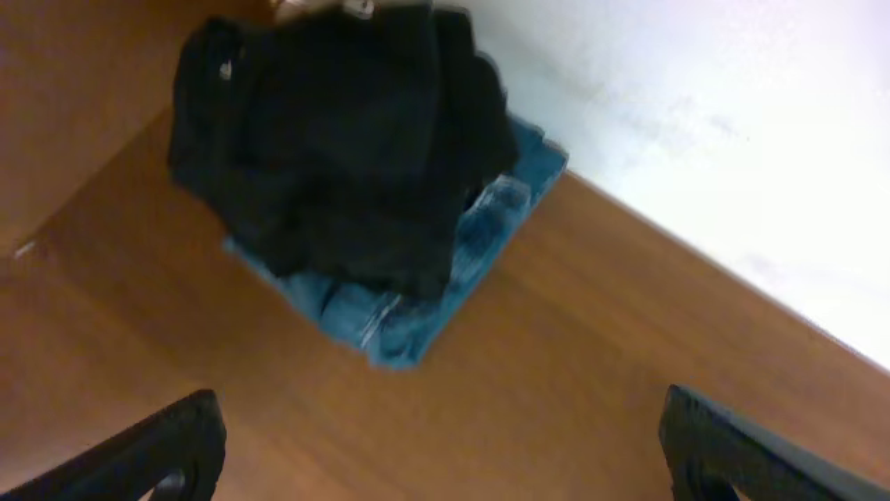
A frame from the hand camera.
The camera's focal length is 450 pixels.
- How much must you move, and which ways, to put your fingers on the blackish T-shirt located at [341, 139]? Roughly is fine.
- left 65 mm, up 11 mm, forward 211 mm
- Say whether the arm needs to shift left or right to align with the blue jeans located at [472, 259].
- right
- Robot, how far forward along the gripper's pointing direction is the blue jeans from your fingertips? Roughly is fine.
- 324 mm
